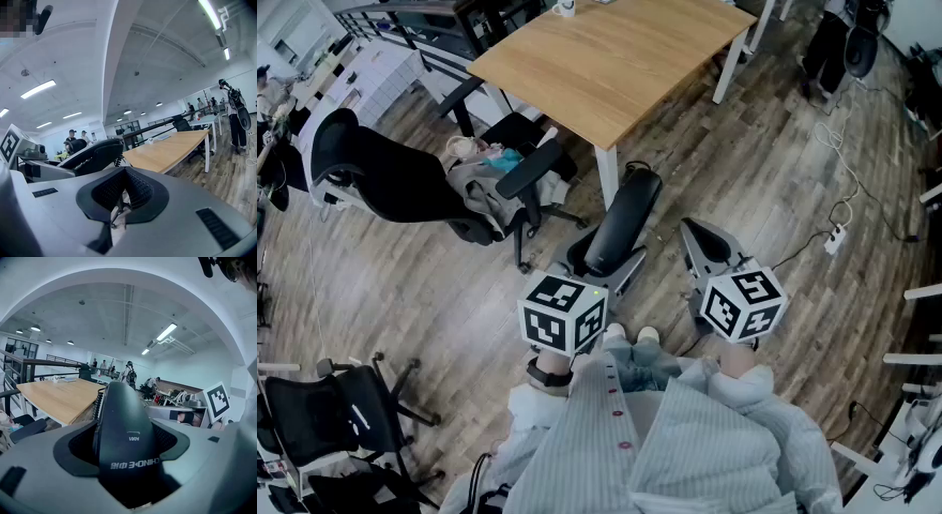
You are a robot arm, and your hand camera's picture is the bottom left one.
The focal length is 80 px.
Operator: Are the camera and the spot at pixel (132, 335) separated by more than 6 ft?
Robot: Yes
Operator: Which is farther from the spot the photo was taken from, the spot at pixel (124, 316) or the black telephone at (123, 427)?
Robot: The spot at pixel (124, 316)
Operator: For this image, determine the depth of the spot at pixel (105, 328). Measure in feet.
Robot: 12.1 ft
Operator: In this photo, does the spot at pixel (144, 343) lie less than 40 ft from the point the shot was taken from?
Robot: Yes
